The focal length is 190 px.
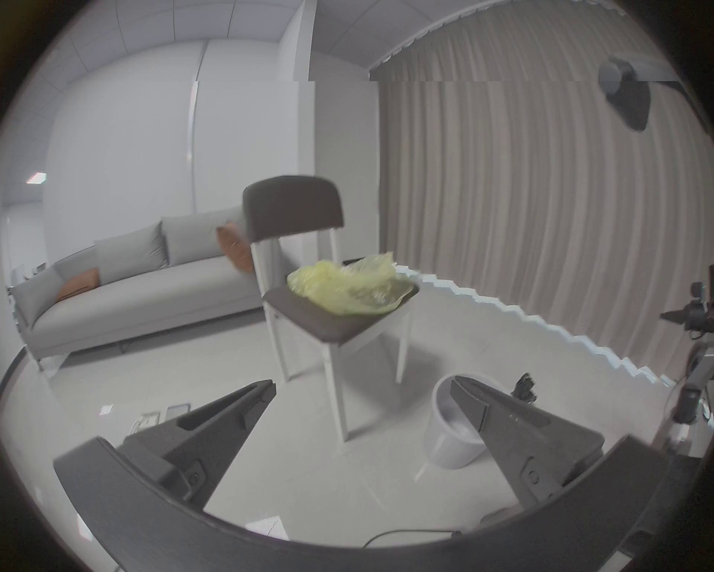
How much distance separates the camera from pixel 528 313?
1123 mm

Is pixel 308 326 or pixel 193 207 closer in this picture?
pixel 308 326

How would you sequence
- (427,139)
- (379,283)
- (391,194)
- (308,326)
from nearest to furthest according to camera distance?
(308,326) → (379,283) → (427,139) → (391,194)

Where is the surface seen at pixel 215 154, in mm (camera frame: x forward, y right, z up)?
(1183, -1176, 1103)

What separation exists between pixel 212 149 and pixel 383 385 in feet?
6.824

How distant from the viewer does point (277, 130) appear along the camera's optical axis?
1.180 metres

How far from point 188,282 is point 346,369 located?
0.995 m

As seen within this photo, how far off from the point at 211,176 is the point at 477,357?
2.289 m

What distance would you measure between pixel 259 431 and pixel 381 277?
675 mm

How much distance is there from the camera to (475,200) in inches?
52.66

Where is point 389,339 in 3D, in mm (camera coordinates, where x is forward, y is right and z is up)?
(1041, 187, -293)

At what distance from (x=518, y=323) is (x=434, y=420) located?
1.155 meters

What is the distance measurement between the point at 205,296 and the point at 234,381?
1.762ft

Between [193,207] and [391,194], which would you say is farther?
[391,194]

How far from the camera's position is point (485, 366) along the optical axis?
2.569 ft

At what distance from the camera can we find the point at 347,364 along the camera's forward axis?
0.884 meters

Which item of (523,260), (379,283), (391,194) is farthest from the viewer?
(391,194)

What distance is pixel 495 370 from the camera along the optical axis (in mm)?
749

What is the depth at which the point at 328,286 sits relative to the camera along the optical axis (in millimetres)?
485

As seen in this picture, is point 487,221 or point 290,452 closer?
point 290,452

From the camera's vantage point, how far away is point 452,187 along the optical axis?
1465mm

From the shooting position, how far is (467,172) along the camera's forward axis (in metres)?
1.270

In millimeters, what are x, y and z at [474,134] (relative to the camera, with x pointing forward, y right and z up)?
(1135, 953, 1222)
